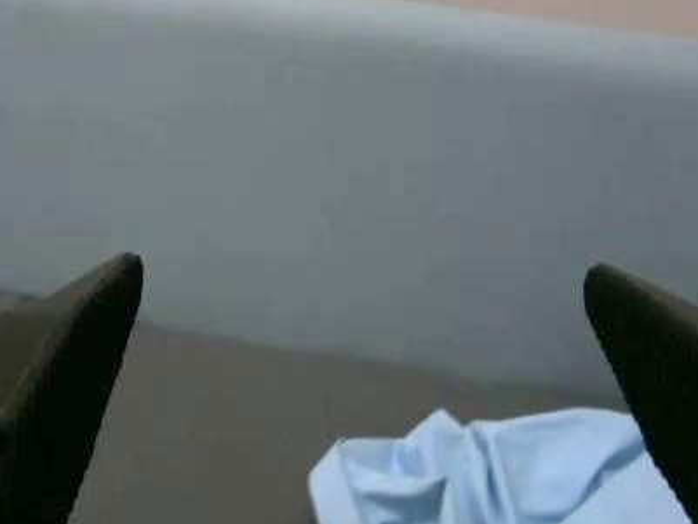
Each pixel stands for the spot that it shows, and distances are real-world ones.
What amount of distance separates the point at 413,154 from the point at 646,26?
1.204 feet

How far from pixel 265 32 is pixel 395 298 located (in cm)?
31.8

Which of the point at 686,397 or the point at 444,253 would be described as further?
the point at 444,253

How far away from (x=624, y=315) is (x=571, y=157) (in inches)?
26.78

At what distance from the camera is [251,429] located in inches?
24.31

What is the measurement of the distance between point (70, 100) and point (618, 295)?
78.4 centimetres

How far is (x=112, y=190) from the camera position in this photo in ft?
2.531

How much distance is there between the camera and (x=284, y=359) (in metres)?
0.753

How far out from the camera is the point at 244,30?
0.727m

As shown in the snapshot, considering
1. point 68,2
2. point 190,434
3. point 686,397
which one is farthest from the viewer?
point 68,2

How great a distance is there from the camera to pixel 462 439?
49.1 centimetres

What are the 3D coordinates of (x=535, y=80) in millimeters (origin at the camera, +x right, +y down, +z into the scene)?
(234, -171, 733)

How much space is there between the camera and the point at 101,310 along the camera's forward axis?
105mm

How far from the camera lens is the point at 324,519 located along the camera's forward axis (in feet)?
1.510

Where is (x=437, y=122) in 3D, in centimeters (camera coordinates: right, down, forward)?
(11.4, -13.5, 74.3)

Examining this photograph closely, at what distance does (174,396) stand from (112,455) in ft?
0.345

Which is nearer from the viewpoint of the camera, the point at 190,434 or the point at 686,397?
the point at 686,397

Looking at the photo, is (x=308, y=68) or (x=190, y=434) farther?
(x=308, y=68)

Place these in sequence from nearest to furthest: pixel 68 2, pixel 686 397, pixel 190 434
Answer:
1. pixel 686 397
2. pixel 190 434
3. pixel 68 2

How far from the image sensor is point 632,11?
2.674 ft

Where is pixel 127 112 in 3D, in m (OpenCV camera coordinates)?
(-0.299, -0.152, 0.751)

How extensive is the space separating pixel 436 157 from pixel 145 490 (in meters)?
0.466

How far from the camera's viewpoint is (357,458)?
1.626 feet
